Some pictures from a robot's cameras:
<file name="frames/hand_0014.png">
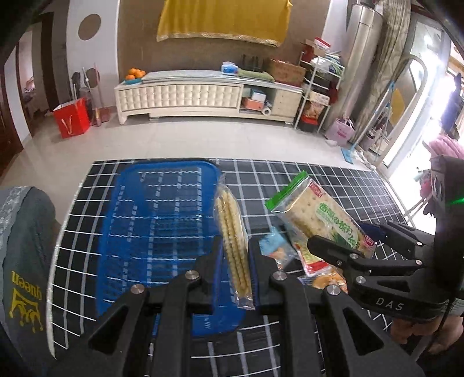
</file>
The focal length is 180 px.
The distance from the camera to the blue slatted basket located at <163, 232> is 13 inches.
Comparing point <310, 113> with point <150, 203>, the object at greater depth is point <310, 113>.
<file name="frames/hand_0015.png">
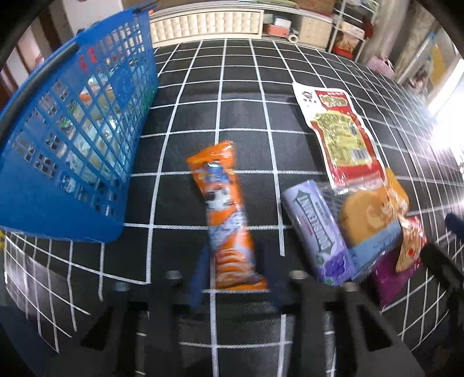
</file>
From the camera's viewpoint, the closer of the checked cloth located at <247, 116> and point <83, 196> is point <83, 196>.
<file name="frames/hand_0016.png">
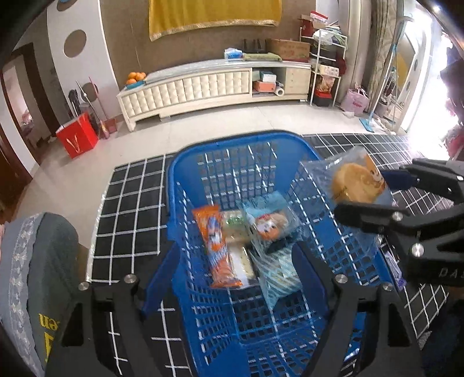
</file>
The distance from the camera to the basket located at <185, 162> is 8 inches.
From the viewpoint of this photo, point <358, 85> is 51 inches away.
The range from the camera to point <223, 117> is 53 inches.
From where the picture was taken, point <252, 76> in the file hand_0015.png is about 8 inches away.
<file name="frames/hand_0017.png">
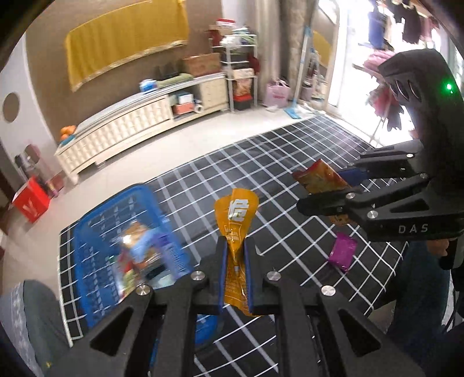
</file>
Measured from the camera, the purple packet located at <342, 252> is 12 inches away.
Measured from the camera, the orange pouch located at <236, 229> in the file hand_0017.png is 5 inches away.
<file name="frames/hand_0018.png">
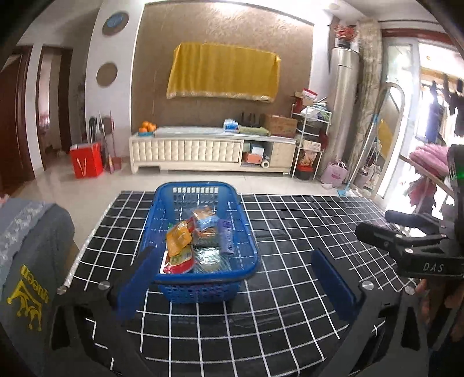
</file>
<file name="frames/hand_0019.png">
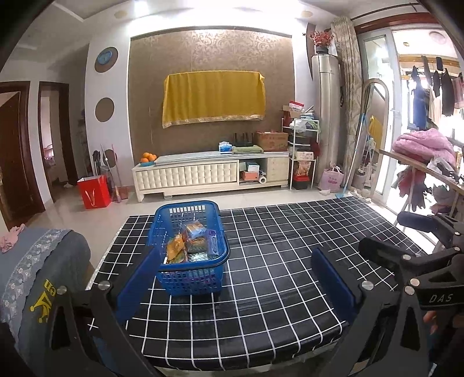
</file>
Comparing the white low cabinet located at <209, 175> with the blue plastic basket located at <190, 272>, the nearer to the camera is the blue plastic basket.
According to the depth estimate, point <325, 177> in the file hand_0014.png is 21 inches from the camera.
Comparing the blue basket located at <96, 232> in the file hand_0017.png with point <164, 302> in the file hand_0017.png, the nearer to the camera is point <164, 302> in the file hand_0017.png.
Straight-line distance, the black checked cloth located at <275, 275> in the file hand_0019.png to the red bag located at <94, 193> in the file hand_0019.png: 81 inches.
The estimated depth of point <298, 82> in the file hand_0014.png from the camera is 55 inches.
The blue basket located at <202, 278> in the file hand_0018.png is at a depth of 8 inches.
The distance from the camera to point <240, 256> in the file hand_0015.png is 4 inches.
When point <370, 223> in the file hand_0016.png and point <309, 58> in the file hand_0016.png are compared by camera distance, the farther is point <309, 58> in the file hand_0016.png.
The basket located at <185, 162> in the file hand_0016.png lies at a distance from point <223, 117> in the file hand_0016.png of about 50 inches.
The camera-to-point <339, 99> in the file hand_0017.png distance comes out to 59 inches.
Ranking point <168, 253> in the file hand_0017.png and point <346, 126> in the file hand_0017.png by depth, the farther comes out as point <346, 126> in the file hand_0017.png.
